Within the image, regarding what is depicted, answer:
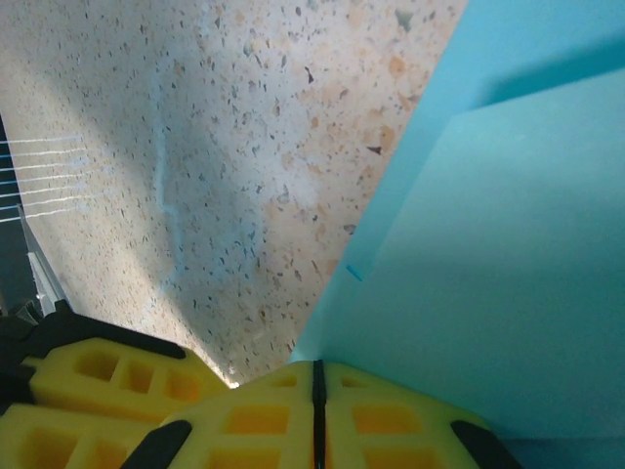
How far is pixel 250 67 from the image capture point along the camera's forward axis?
3.50 inches

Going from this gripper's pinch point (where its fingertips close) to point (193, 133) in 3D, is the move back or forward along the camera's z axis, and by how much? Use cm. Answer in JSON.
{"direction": "forward", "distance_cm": 2.3}

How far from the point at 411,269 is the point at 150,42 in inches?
4.44

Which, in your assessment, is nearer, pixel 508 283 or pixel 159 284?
pixel 508 283

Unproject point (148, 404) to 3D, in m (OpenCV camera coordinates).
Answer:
(-0.042, 0.042, 0.096)

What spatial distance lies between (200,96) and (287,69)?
1.53 inches

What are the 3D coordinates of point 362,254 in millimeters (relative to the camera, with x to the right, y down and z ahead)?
(10, 3, 76)

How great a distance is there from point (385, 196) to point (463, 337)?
2.7cm

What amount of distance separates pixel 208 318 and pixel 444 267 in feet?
0.335

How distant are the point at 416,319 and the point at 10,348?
0.318 feet

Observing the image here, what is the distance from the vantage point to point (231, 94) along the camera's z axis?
0.097 meters

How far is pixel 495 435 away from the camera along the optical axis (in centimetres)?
6.3

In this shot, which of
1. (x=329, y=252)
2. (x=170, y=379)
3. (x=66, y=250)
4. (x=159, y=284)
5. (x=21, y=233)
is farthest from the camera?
(x=21, y=233)

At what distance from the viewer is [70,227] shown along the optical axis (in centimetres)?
29.4

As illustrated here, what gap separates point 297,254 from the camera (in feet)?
0.305

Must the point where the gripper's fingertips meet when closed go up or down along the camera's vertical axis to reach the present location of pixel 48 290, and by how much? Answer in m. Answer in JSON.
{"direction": "down", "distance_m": 0.034}

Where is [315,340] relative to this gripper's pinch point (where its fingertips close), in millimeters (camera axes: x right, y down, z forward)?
(-1, -10, 0)

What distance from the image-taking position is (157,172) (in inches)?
5.65

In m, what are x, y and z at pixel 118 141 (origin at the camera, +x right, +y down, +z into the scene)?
(-0.086, -0.043, 0.167)

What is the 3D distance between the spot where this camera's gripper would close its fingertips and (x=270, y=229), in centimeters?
4.0

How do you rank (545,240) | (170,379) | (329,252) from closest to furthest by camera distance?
(545,240)
(329,252)
(170,379)

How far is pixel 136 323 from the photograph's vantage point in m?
0.219

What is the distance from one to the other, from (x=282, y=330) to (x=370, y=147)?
59 mm

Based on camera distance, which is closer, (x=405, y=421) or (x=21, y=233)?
(x=405, y=421)

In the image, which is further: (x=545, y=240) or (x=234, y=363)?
(x=234, y=363)

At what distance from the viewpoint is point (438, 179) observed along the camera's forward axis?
0.060 meters

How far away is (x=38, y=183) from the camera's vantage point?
359mm
